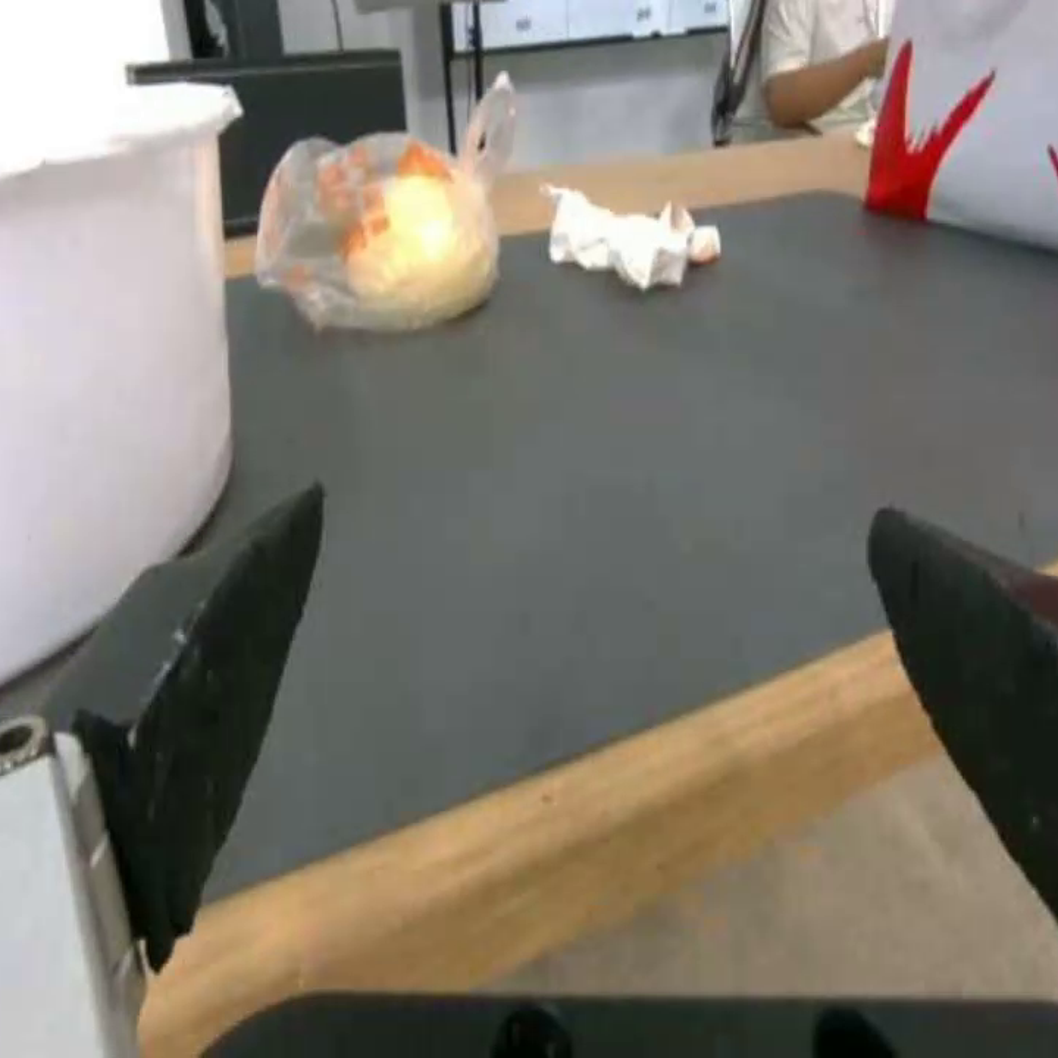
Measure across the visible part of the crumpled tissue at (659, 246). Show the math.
Real size ≈ 10.7 cm
Endpoints: (549, 230), (720, 255)
Size in pixels = √((720 − 549)² + (255 − 230)²) = 173 px
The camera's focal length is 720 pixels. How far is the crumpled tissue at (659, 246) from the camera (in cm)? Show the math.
Distance from the camera = focal length × real size ÷ size in pixels = 720 × 10.7 ÷ 173 = 44.5 cm
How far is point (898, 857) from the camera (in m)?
1.205
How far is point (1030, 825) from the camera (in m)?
0.092
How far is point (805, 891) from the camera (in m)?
1.166
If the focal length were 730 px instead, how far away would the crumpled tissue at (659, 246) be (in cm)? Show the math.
Distance from the camera = focal length × real size ÷ size in pixels = 730 × 10.7 ÷ 173 = 45.2 cm
